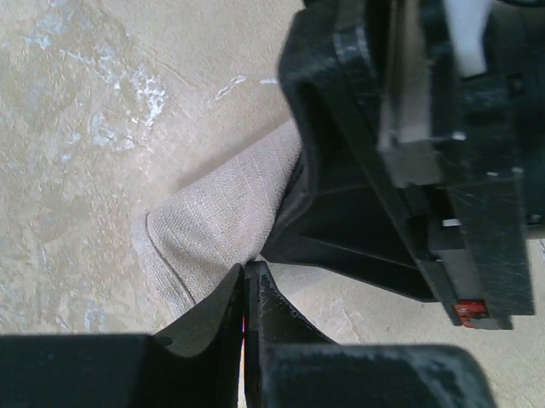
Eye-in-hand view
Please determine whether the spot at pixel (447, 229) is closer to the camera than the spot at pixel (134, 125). Yes
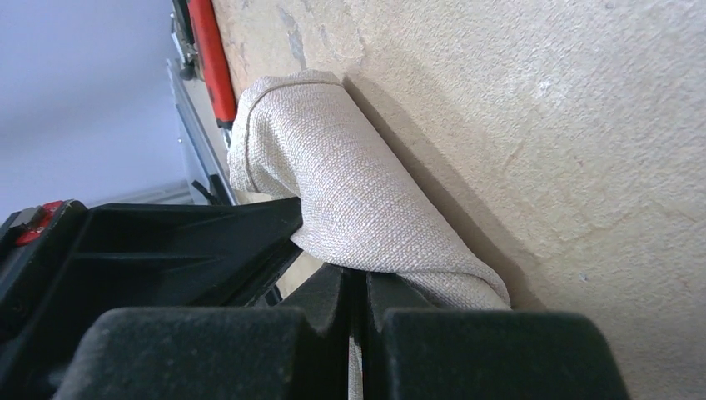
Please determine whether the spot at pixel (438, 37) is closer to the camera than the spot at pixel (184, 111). Yes
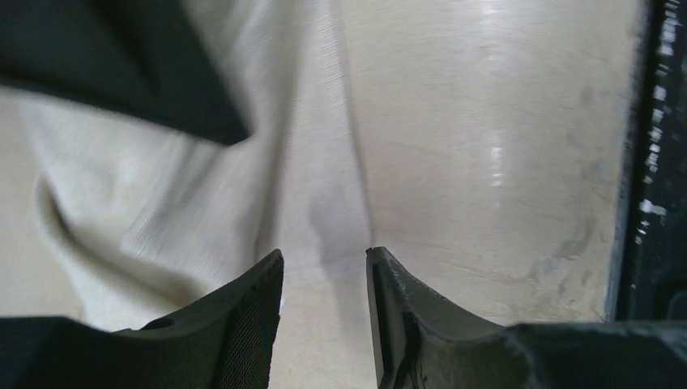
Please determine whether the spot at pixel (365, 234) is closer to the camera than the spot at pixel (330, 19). No
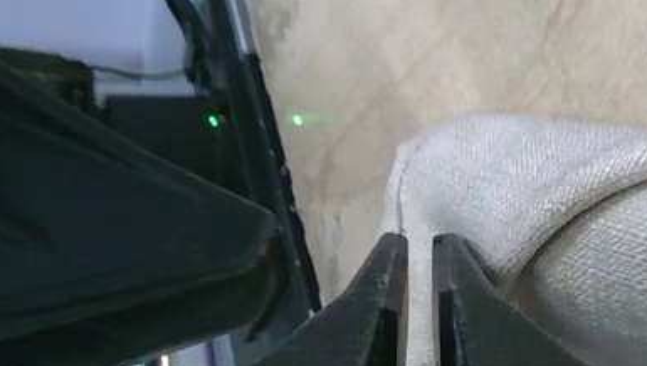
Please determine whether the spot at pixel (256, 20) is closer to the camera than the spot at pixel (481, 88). No
